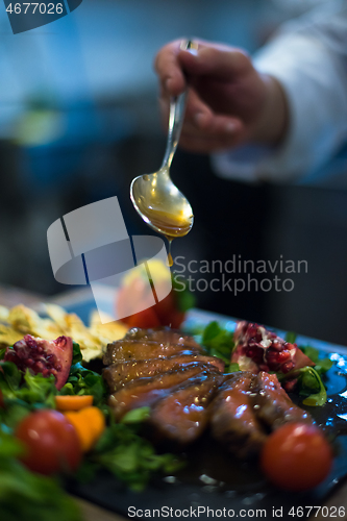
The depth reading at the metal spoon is 57.6 cm.
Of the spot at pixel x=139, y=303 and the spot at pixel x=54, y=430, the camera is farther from the spot at pixel x=139, y=303.
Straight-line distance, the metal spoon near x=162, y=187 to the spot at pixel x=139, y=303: 13.4 cm.
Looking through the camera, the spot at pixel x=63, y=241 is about 54.0 cm away.
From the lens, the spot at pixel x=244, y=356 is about 55.7 cm away.
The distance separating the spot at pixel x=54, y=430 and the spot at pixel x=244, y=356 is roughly 17.8 cm.
